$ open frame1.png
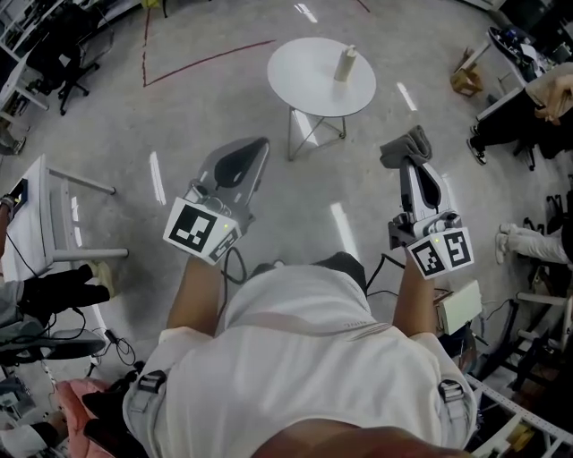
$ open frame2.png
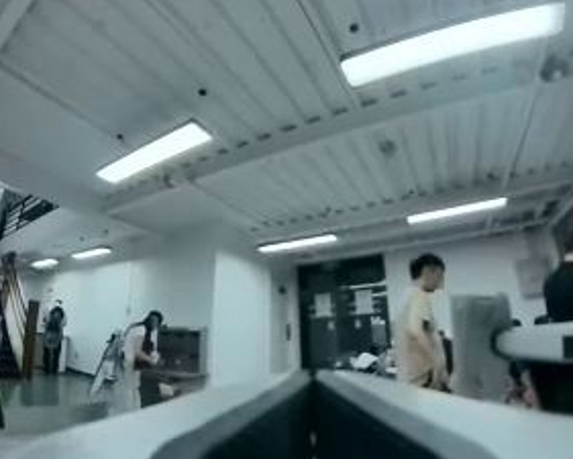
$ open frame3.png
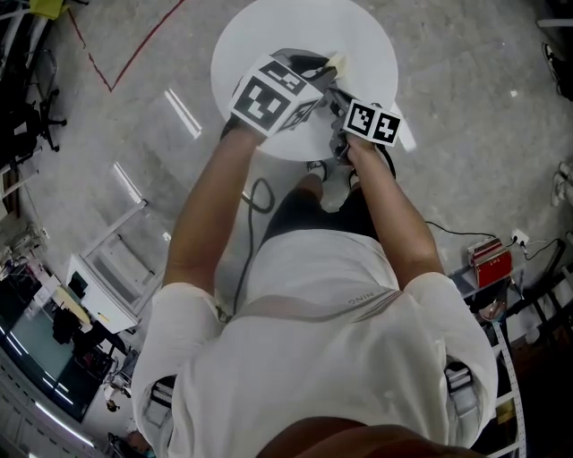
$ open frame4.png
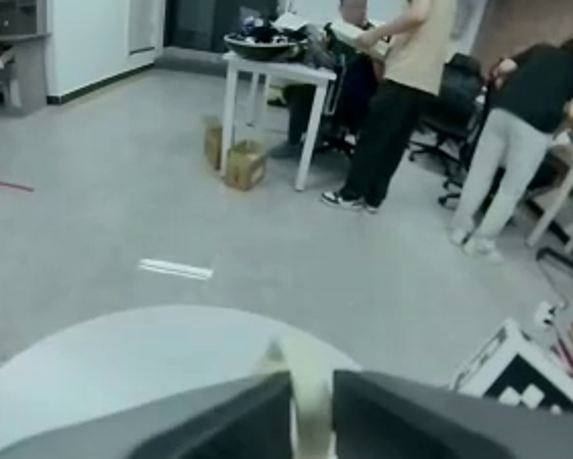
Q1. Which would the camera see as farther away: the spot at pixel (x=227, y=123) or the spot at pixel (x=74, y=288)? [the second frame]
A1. The spot at pixel (x=74, y=288)

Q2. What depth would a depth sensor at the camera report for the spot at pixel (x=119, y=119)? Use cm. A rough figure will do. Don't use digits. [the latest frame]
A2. Two hundred forty-eight centimetres

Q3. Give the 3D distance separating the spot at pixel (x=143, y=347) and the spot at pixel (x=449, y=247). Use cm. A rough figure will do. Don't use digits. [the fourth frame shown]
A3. One hundred eighty-eight centimetres

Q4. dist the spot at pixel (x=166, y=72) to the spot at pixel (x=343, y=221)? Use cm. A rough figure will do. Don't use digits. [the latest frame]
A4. Three hundred eighty-seven centimetres

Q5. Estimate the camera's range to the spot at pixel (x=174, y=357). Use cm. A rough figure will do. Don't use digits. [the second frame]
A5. Four hundred eight centimetres

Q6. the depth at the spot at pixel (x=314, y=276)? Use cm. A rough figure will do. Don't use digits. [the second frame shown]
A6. Five hundred sixty centimetres

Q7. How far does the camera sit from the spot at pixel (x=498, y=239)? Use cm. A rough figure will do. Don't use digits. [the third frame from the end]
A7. Four hundred seventy-eight centimetres

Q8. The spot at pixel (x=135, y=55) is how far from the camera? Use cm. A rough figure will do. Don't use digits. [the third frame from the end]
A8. One hundred eighty-five centimetres

